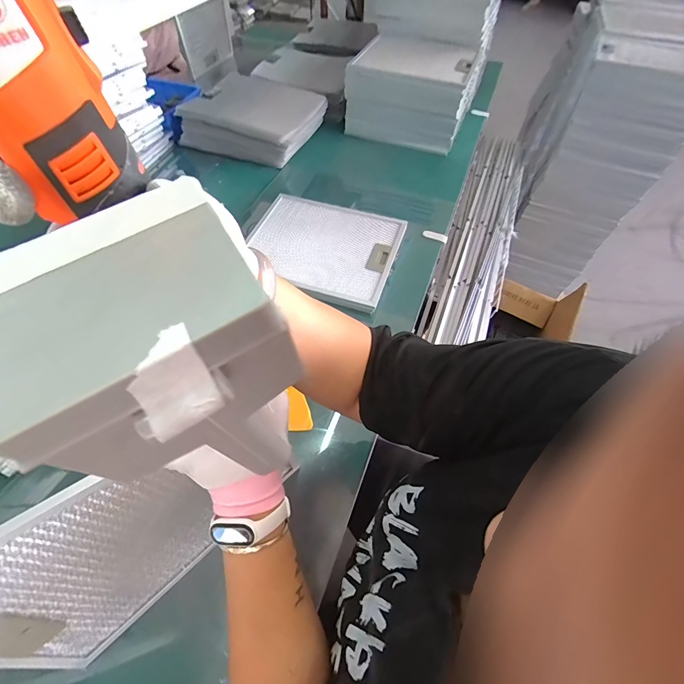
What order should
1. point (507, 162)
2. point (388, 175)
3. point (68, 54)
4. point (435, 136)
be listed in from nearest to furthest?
point (68, 54) → point (435, 136) → point (388, 175) → point (507, 162)

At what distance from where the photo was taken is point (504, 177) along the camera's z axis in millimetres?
1245

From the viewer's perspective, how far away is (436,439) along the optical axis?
314 mm

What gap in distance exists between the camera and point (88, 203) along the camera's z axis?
0.131 metres

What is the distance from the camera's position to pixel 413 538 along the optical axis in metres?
0.302

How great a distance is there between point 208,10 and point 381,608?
173.6 cm

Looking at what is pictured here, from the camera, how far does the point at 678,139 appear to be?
999 mm

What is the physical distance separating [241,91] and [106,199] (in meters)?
1.193

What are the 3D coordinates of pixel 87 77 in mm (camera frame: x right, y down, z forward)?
(-83, -86, 112)

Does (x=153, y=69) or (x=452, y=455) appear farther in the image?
(x=153, y=69)

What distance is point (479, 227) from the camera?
1.104 meters

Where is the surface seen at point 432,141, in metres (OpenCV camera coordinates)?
(0.266, -0.591, 1.016)

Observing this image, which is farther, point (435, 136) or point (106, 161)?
point (435, 136)

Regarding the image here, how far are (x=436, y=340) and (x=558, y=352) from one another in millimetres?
755

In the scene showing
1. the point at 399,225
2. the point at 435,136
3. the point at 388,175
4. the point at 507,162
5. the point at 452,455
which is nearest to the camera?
the point at 452,455

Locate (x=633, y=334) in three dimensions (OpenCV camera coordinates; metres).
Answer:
(0.765, -0.019, 0.907)

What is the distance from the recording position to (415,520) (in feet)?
1.002

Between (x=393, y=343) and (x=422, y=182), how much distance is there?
0.947m

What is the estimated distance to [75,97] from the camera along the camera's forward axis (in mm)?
113

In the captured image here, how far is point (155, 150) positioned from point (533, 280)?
152.4cm

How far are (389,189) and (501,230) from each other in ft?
1.285

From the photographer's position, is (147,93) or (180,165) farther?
(180,165)

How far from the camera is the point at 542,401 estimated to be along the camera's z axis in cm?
24.9
